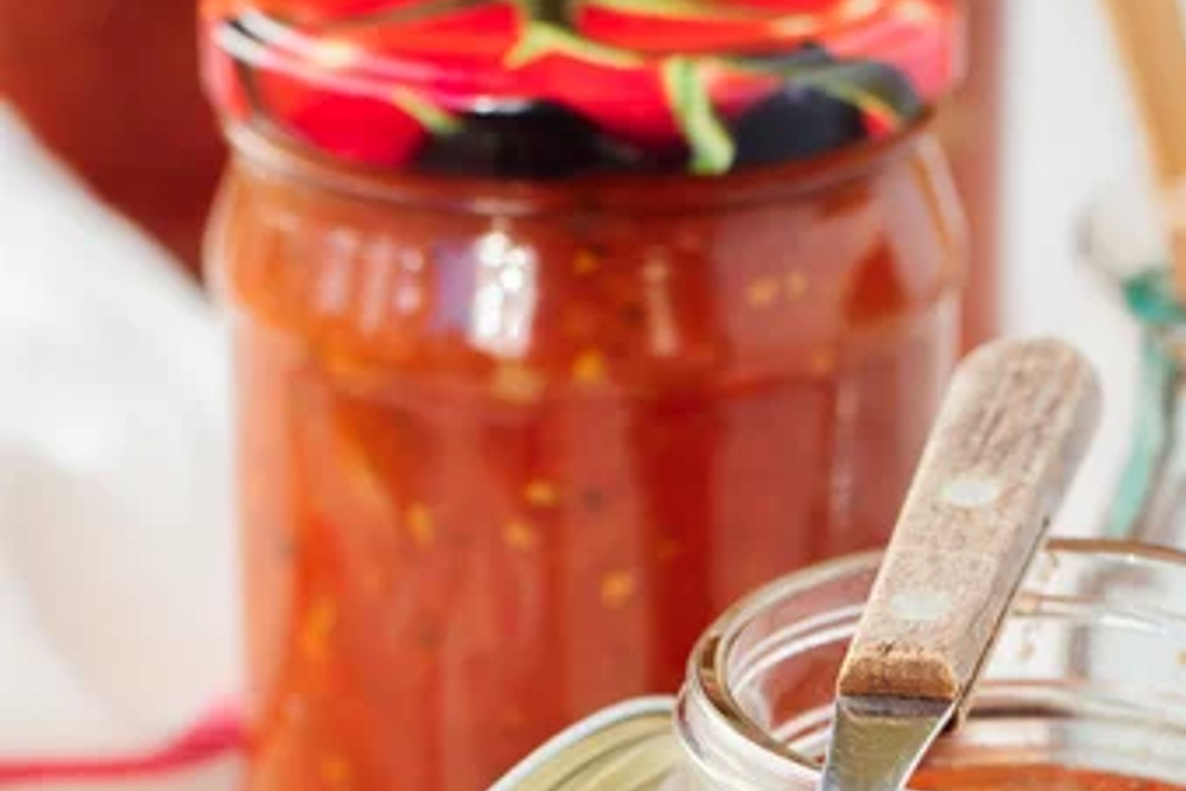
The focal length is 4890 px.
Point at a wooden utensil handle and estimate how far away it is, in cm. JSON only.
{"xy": [974, 519], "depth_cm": 49.9}
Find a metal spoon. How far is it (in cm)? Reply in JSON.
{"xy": [879, 740], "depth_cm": 47.1}
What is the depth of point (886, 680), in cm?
47.2
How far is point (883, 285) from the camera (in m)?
0.60
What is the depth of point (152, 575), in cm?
69.3
